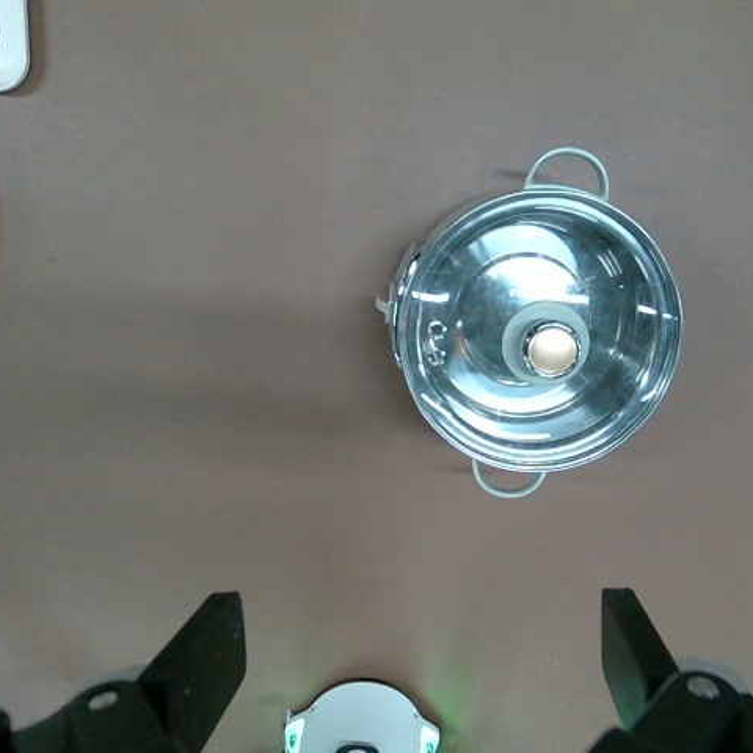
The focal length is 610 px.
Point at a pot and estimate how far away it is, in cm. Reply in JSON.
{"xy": [534, 309], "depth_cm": 47.2}
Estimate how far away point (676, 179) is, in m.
0.61
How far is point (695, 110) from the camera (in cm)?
59.8
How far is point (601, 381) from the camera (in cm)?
58.5
